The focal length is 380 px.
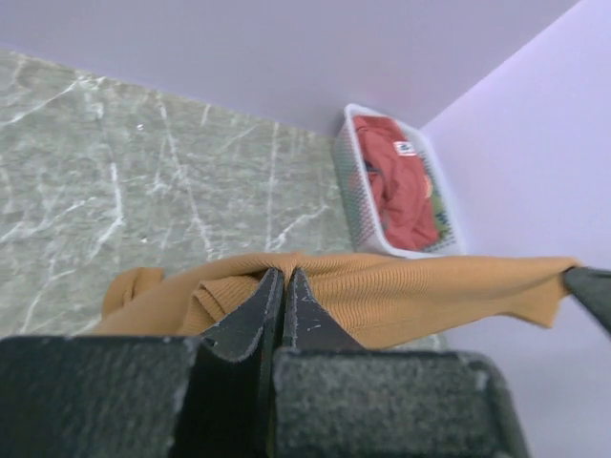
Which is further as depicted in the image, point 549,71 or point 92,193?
point 549,71

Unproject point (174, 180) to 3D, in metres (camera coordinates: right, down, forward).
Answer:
(-0.205, -0.080, 0.590)

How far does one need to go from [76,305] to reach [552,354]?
0.760 m

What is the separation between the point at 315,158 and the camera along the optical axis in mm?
810

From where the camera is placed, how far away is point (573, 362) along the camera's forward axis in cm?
63.6

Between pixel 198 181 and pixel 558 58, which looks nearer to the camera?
pixel 198 181

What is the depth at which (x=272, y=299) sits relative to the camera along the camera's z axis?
0.107 meters

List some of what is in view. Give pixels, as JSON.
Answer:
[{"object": "white plastic mesh basket", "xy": [355, 191]}]

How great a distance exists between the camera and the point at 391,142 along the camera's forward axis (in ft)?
2.703

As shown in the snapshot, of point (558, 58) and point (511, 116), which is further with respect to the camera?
point (511, 116)

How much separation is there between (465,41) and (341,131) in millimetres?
286

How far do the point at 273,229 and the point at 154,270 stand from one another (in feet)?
0.742

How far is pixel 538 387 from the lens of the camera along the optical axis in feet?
2.215

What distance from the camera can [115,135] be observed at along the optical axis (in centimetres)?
56.6

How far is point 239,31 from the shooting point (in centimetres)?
58.4

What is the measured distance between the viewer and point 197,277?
0.176 metres

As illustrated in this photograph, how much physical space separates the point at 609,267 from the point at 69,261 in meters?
0.804

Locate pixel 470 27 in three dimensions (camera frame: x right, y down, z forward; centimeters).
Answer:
(30.0, -37.0, 66.8)
